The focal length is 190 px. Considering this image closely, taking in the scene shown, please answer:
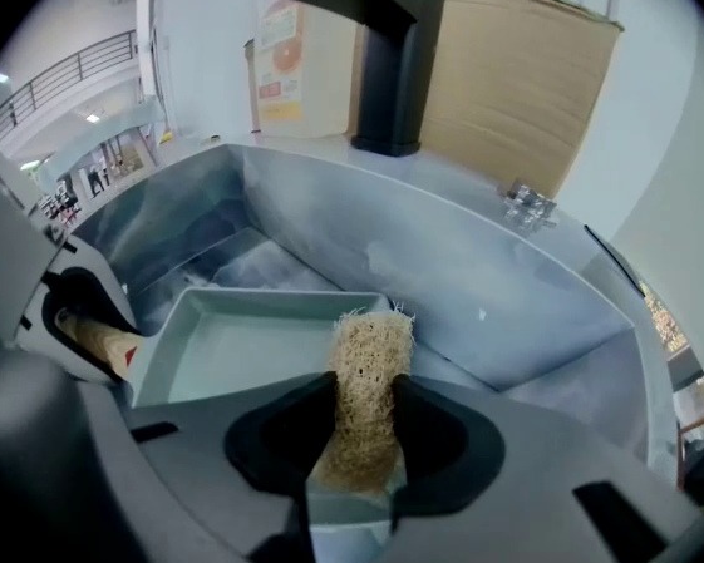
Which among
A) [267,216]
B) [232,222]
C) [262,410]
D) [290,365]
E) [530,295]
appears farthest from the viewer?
[232,222]

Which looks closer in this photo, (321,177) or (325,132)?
(321,177)

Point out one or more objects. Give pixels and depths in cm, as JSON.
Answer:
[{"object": "loofah", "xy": [370, 351], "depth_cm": 9.8}]

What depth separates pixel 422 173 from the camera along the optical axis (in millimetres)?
108

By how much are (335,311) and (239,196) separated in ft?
0.775

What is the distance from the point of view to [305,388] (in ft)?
0.248

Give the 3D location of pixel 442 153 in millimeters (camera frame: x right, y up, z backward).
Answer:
(94, 139, -168)

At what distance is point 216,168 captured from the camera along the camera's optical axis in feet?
0.681

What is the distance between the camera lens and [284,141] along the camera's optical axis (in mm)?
166

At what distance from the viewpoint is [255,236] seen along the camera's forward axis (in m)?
0.281

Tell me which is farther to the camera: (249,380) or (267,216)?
(267,216)

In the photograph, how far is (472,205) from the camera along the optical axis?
0.275ft

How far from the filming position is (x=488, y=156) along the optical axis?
0.142 meters

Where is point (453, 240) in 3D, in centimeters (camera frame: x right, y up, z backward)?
(5.4, 2.2, -9.1)

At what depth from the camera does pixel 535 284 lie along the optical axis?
0.070 metres

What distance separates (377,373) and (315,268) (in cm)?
15.9

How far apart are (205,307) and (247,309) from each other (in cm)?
5.3

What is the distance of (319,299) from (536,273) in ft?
0.511
